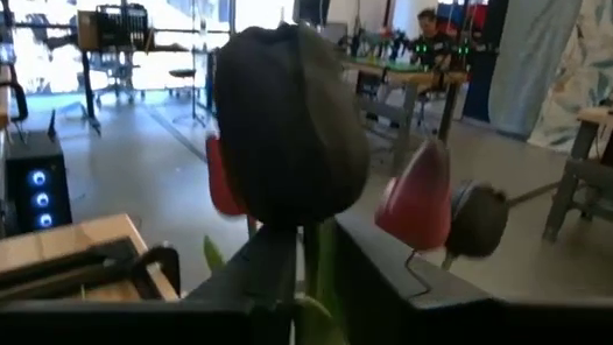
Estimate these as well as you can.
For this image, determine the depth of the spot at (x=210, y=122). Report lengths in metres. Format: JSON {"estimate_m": 4.009}
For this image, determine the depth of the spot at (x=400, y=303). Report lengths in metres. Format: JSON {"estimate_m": 0.063}
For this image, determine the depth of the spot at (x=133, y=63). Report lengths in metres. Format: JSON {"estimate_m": 4.223}
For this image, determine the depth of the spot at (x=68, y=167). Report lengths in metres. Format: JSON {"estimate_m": 2.709}
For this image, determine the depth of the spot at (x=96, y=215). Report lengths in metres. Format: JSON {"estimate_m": 2.159}
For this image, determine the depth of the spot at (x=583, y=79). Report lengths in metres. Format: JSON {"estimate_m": 3.913}
